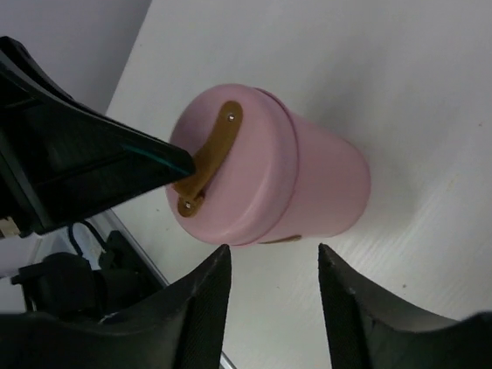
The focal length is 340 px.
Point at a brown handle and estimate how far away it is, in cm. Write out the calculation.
Position in the image: (211, 156)
Opposite edges: (178, 211), (235, 101)
Size in pixels = sqrt((235 - 178)^2 + (211 - 101)^2) = 124 px
Actual size: about 8.1 cm
Distance from the camera = focal length * actual size / size in pixels = 340 * 8.1 / 124 = 22.2 cm
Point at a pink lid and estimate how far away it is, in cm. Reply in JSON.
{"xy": [249, 192], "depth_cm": 19.9}
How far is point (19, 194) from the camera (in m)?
0.162
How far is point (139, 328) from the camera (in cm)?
6.4
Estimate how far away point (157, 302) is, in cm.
8.7
